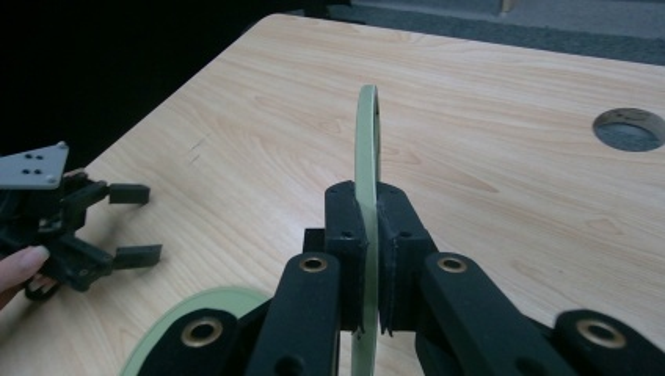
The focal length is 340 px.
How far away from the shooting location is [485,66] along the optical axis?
14.50 inches

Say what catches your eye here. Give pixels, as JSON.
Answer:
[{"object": "green plate", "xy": [367, 149]}]

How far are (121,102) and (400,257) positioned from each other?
95.9cm

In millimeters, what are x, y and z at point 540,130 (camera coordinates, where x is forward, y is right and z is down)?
(301, 185, -51)

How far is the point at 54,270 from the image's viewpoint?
0.283 metres

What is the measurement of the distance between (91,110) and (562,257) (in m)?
0.926

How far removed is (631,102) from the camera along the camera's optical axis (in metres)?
0.291

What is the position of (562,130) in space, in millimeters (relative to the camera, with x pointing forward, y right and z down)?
(295, 201, -50)

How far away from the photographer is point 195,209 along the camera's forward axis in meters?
0.369

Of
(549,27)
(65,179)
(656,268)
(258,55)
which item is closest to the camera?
(656,268)

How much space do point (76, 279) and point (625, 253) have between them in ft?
1.351

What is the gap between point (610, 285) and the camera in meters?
0.218

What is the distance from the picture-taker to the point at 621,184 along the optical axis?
0.253m

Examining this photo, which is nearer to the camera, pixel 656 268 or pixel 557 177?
pixel 656 268

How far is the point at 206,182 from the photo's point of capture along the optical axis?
1.278 feet

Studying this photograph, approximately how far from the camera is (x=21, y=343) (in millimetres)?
332

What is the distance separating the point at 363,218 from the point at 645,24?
150.6 cm

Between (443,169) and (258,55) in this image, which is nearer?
(443,169)
